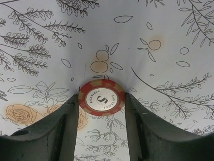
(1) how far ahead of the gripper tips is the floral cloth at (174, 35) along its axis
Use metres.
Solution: 0.015 m ahead.
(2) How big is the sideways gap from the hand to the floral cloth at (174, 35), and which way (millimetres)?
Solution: Just about 49 mm to the right.
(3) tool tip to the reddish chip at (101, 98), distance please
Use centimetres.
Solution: About 0.5 cm.
